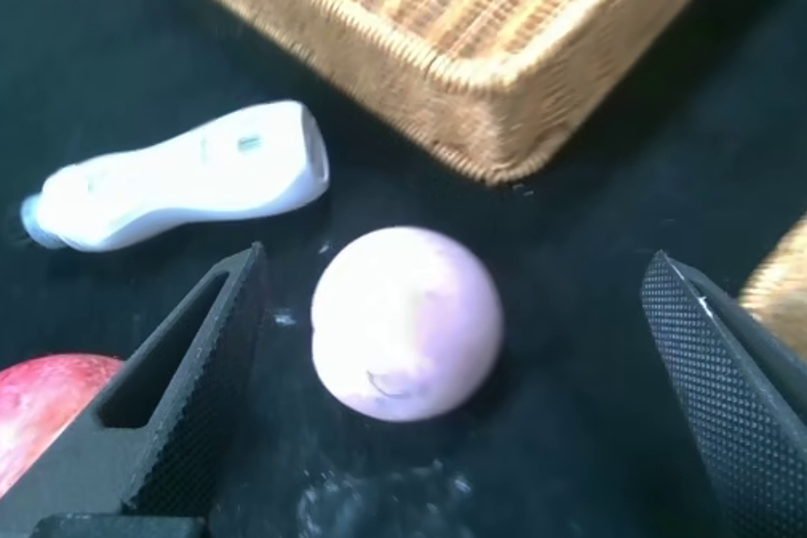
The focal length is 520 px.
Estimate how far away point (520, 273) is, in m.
0.210
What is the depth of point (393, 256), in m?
0.163
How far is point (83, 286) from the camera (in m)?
0.253
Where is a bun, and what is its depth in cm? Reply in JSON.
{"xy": [406, 324], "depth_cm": 15.6}
